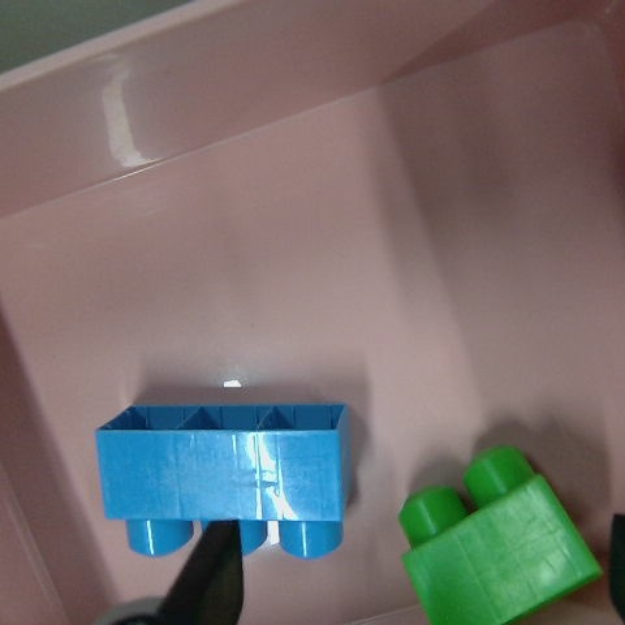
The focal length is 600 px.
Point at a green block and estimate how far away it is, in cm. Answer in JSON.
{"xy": [486, 567], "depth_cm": 23.3}
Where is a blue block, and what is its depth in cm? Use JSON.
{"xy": [180, 465], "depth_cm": 23.1}
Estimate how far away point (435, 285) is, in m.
0.249
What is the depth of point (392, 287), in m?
0.250
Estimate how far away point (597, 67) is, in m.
0.235
